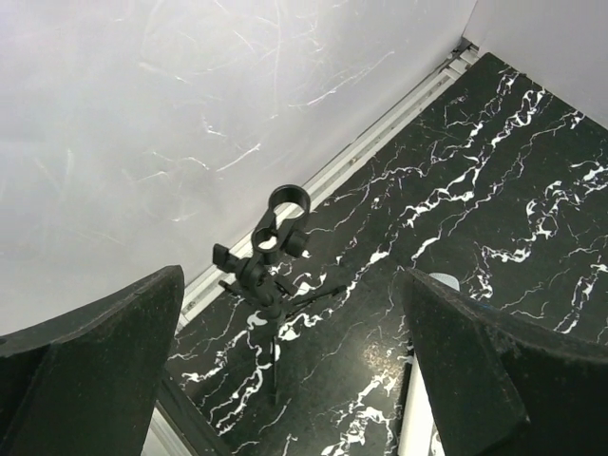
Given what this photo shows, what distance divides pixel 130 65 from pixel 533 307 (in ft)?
1.71

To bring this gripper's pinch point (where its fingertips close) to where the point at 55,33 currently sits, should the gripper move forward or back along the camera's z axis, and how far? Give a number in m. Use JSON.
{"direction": "forward", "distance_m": 0.047}

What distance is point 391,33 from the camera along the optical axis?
1.506 ft

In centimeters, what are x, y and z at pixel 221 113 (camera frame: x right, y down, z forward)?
(-6.8, -10.6, 33.4)

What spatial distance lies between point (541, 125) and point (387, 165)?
0.831 feet

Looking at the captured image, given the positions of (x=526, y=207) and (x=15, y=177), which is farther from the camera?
(x=526, y=207)

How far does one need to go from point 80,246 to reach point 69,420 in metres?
0.29

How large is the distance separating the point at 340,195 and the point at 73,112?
0.37 m

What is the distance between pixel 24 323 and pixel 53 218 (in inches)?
5.21

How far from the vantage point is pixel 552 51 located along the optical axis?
1.823 ft

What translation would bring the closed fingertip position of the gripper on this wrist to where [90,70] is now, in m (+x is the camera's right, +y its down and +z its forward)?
(-0.123, -0.115, 0.073)

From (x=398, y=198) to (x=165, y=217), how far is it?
323 mm

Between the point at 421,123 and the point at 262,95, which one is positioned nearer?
the point at 262,95

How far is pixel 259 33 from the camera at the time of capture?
30.0cm

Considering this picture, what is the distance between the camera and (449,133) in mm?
573

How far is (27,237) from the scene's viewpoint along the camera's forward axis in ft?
0.90

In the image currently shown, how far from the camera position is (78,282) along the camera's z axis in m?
0.36

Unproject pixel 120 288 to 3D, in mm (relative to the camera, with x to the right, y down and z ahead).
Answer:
(-200, 65, 419)

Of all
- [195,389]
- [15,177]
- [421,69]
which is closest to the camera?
[15,177]

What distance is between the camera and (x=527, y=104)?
1.921 feet

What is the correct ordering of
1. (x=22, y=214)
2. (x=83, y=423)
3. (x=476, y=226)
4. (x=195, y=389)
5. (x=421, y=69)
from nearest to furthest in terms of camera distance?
(x=83, y=423) < (x=22, y=214) < (x=195, y=389) < (x=476, y=226) < (x=421, y=69)

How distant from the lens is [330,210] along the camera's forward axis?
1.755ft

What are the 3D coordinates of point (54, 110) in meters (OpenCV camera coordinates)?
(-0.148, -0.073, 0.224)

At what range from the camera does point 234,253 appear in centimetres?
54.1

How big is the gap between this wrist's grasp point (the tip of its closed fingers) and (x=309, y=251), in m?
0.37

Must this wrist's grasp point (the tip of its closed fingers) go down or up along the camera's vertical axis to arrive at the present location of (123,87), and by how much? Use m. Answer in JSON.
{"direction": "up", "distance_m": 0.114}

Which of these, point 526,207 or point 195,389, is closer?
point 195,389
